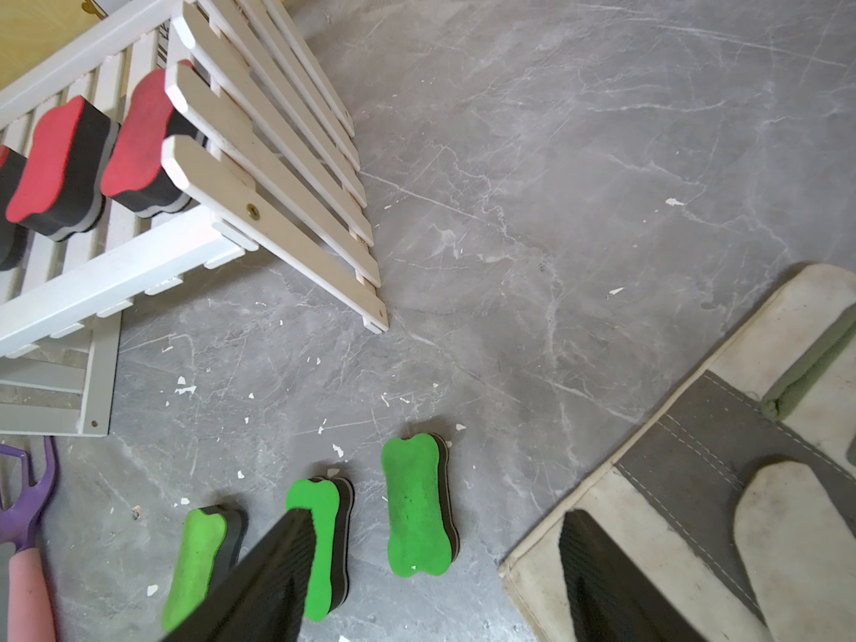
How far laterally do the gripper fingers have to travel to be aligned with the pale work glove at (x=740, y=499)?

right: 15.4 centimetres

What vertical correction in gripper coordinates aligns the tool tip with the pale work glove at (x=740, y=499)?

down: 6.6 centimetres

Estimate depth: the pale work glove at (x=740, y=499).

18.0 centimetres

